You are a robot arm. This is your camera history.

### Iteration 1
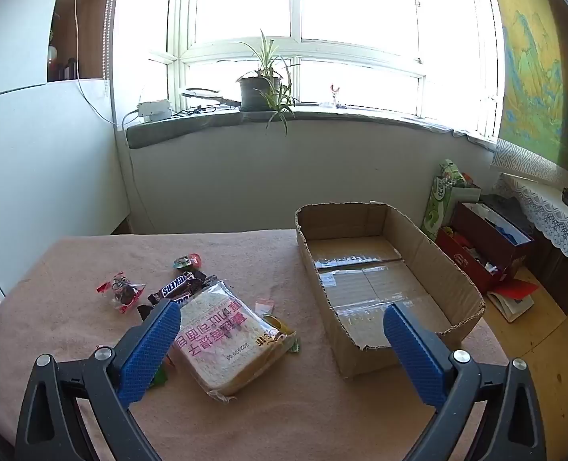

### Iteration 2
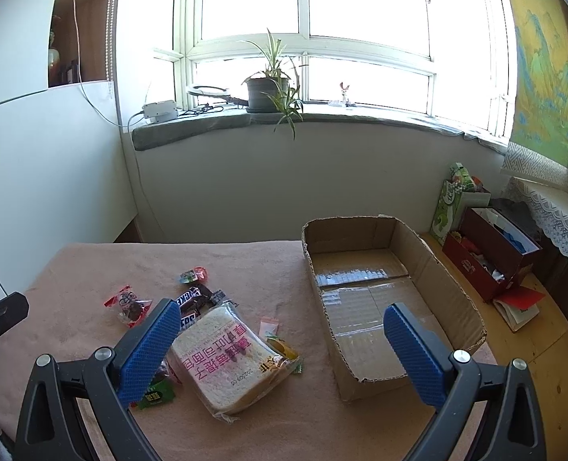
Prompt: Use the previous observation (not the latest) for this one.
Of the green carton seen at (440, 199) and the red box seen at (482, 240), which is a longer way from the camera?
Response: The green carton.

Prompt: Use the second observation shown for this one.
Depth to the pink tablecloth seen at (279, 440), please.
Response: 16.3 cm.


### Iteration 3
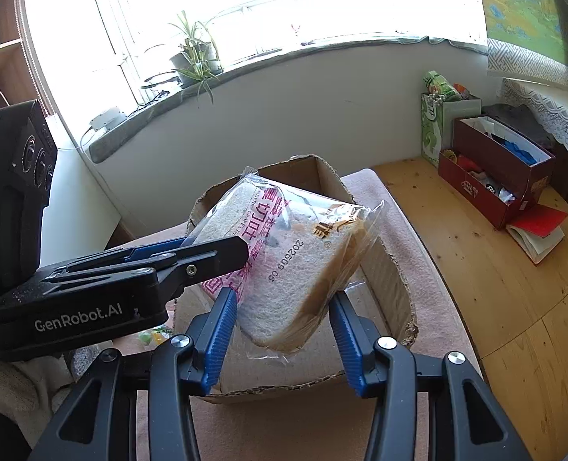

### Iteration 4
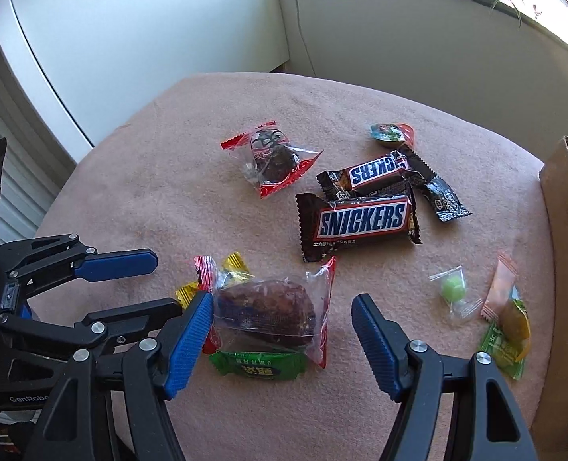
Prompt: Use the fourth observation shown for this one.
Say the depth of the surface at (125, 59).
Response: 27.7 cm.


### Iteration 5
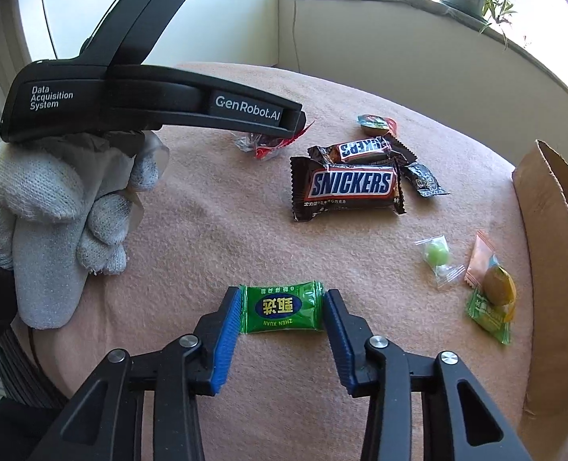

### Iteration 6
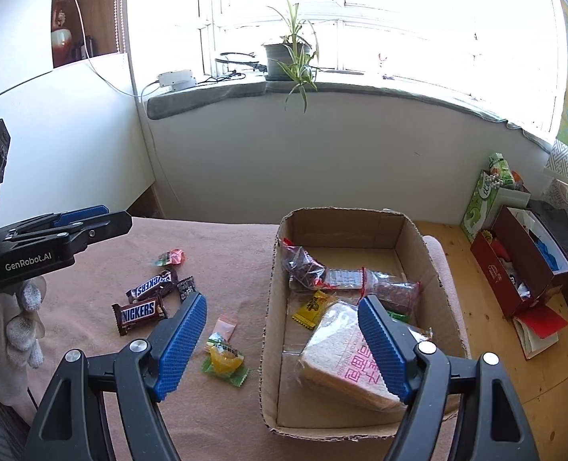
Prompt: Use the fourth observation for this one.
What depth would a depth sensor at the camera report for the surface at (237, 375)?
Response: 11.6 cm.

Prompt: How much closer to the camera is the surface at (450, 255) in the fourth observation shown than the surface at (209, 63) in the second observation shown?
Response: 104.3 cm.

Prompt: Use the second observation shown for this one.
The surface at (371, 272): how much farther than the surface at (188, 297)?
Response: 5.2 cm.

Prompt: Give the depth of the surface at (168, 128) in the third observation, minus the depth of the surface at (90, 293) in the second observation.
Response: 33.1 cm.

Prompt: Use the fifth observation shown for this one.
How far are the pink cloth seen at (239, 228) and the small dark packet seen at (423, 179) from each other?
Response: 14.2 cm.

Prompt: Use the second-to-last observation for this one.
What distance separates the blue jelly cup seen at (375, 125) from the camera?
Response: 19.4 cm.

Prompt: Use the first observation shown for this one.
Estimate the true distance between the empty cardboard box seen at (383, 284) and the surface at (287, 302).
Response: 13.2 cm.

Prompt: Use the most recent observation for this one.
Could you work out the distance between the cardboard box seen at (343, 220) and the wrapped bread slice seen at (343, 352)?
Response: 18.2 cm.

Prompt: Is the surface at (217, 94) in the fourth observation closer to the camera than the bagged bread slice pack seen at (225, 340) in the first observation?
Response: No.

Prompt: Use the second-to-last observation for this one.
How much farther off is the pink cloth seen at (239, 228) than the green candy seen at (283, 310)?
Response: 3.5 cm.

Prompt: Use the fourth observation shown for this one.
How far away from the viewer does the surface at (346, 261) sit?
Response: 14.6 cm.

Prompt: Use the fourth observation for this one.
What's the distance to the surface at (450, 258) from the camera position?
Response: 13.3 cm.

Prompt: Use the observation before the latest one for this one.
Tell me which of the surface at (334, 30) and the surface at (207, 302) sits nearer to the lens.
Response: The surface at (207, 302).

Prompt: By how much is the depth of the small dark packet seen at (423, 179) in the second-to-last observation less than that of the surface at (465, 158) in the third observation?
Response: 40.3 cm.

